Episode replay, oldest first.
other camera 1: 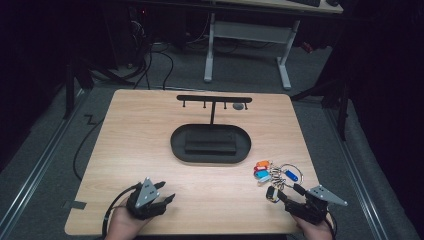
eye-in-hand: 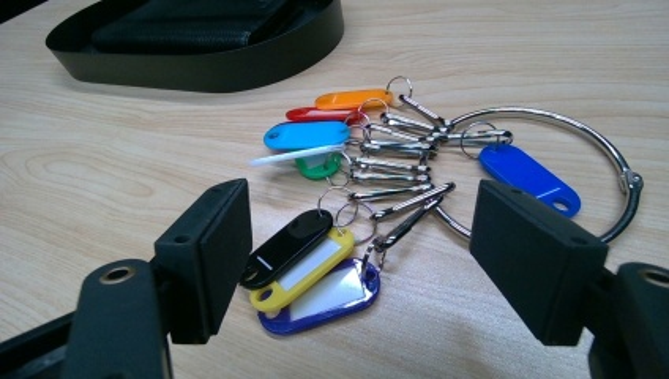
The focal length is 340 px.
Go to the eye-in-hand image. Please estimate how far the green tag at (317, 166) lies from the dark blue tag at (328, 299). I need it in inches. Approximately 2.7 inches
